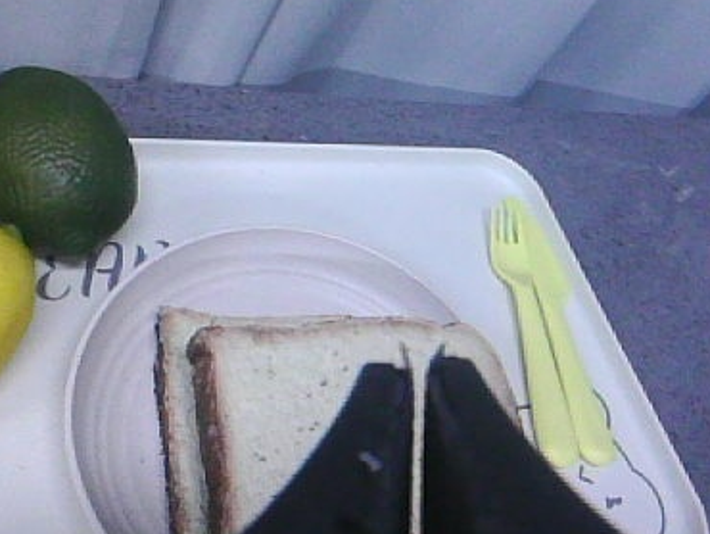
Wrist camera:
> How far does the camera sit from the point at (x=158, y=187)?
0.469 metres from the camera.
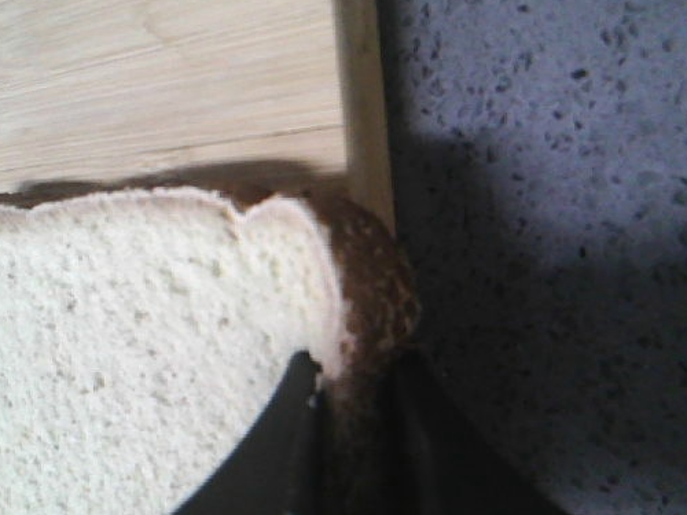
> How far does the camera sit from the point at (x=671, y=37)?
0.115 metres from the camera.
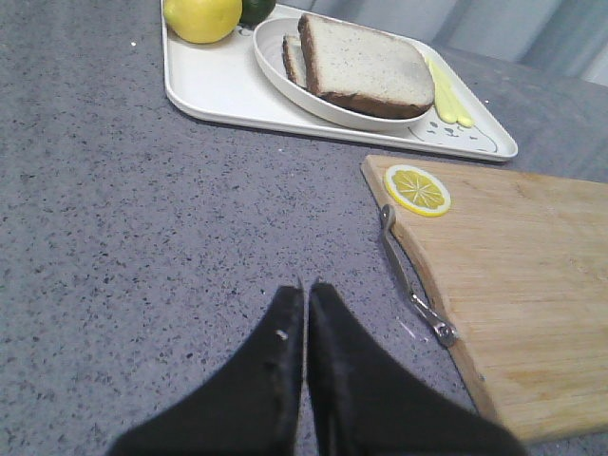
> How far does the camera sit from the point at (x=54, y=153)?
0.307 metres from the camera.
